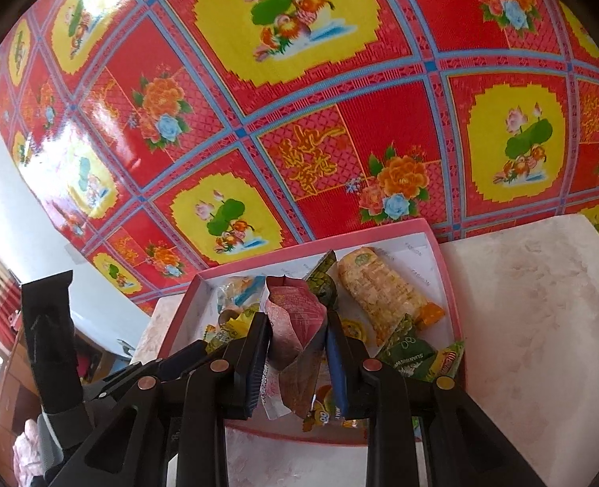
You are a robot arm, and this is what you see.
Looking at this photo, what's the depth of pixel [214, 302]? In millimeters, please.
292
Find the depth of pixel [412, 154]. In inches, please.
6.5
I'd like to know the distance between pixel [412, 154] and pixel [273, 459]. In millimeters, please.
254
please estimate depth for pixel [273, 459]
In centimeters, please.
12.7
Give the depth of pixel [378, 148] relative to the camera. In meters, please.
0.167
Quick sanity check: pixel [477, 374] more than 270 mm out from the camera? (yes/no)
No.
